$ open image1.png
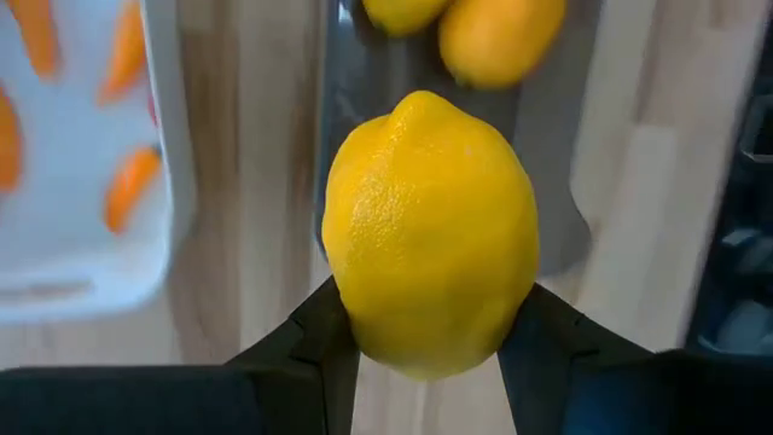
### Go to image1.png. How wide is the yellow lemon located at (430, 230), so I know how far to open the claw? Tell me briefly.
2 in, roughly.

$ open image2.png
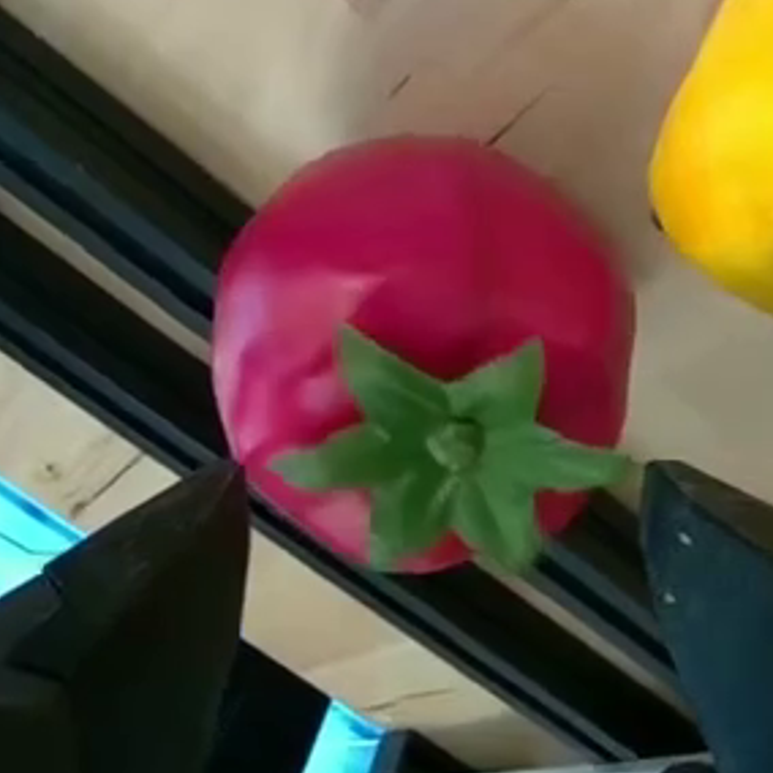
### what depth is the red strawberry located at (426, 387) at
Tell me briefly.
Its depth is about 4 in.

